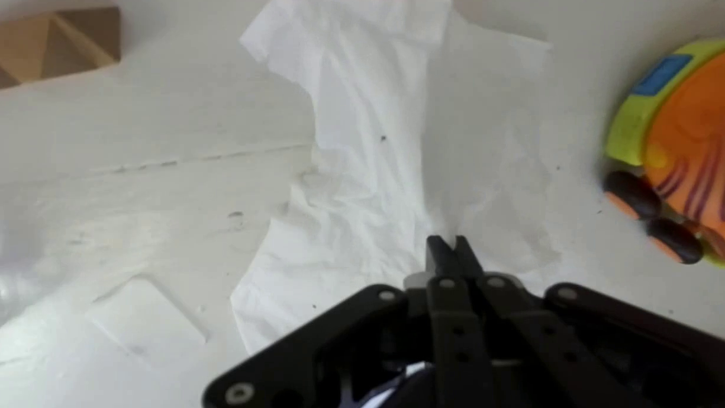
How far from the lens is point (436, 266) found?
0.473 ft

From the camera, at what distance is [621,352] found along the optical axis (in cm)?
10.7

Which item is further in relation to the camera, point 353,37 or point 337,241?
point 337,241

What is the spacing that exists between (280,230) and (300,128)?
52mm

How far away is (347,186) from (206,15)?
0.303 feet

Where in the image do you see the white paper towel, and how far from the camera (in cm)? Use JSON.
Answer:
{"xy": [369, 140], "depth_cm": 18.6}

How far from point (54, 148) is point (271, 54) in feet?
0.341

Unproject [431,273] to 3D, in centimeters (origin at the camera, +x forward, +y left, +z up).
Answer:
(14.7, -2.4, -2.4)

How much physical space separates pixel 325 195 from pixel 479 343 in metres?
0.127

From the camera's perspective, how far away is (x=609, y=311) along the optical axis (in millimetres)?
111

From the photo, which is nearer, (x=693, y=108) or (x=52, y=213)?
(x=693, y=108)

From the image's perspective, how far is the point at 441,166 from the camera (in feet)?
0.566

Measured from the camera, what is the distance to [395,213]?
189 mm

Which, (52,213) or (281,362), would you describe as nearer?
(281,362)

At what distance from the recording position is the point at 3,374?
23.5cm

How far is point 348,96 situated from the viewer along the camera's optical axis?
0.185m

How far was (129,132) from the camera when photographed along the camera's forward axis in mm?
193

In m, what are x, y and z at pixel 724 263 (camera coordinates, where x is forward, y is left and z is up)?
(0.202, -0.171, -0.028)

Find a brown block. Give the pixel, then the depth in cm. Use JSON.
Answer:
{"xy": [55, 48], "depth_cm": 16.3}

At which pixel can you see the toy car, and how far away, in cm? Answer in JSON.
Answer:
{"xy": [698, 140], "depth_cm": 17.5}
